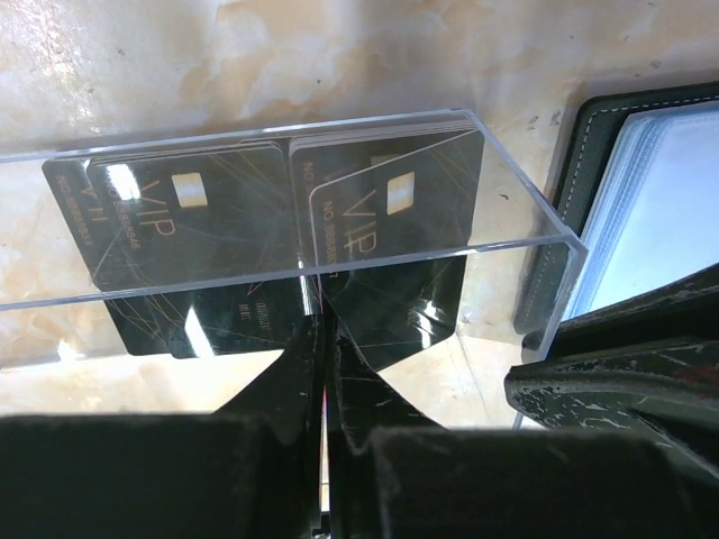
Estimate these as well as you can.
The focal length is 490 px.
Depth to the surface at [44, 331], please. ~17.7 cm.
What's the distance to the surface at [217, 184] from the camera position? ~13.0 cm.
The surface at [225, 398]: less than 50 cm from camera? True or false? True.
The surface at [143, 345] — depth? ~18.8 cm.
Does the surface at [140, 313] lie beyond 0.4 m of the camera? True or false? False.
